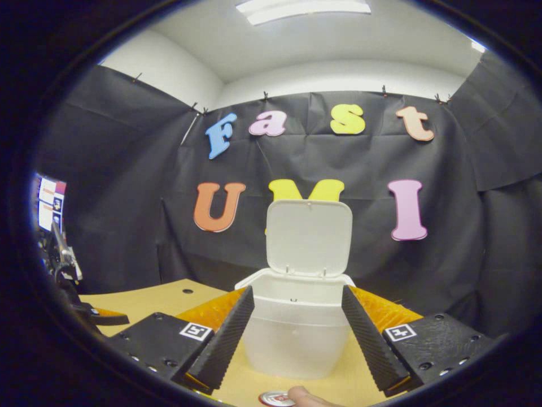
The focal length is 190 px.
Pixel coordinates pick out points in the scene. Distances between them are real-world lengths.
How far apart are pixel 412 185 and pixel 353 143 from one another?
357 mm

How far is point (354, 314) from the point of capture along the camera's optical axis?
3.72 inches

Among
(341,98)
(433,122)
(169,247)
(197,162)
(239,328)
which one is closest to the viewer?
(239,328)

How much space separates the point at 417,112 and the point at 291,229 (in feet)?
3.213

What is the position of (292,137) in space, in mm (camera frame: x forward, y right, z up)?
(866, 97, 381)

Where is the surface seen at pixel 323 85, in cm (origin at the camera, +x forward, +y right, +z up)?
(105.0, 33.9, 102.2)

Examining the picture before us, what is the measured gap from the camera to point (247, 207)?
2.811 feet

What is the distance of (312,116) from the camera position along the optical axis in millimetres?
853

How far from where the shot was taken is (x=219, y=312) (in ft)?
0.326

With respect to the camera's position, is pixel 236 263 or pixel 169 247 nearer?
pixel 236 263

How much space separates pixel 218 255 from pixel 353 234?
2.096ft

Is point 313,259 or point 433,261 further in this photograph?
point 433,261

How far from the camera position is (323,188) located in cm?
74.7

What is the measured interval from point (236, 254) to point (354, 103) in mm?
1099

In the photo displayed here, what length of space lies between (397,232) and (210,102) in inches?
73.72

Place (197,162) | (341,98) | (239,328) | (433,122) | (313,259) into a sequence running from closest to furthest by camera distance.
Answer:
(239,328) → (313,259) → (433,122) → (341,98) → (197,162)

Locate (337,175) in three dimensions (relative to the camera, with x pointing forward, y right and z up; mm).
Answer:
(740, 286, 140)

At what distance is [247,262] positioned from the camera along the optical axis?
0.789 metres

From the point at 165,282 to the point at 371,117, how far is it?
1.603 meters

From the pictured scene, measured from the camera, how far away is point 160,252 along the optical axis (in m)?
0.915

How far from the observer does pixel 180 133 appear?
3.560ft

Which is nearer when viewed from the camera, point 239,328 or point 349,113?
point 239,328

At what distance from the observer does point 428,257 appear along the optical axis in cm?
49.5
